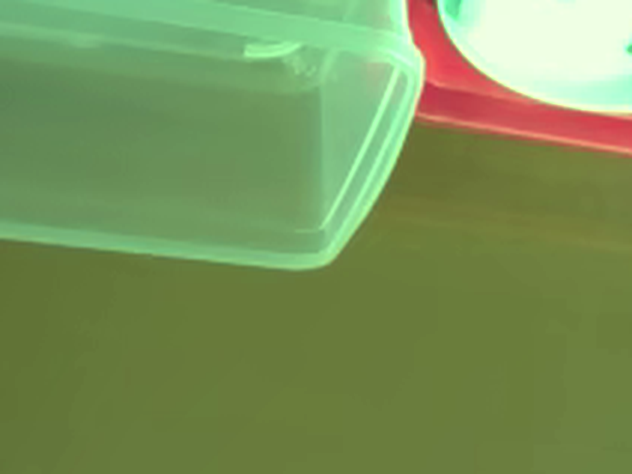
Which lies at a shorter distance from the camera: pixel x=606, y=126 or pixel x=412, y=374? pixel x=606, y=126
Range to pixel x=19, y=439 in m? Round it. 0.56 m
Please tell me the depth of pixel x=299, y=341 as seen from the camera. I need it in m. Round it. 0.61 m
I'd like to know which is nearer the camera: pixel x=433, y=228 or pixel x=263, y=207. pixel x=263, y=207
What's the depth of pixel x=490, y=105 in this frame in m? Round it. 0.48 m
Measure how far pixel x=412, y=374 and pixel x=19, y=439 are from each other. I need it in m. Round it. 0.24 m
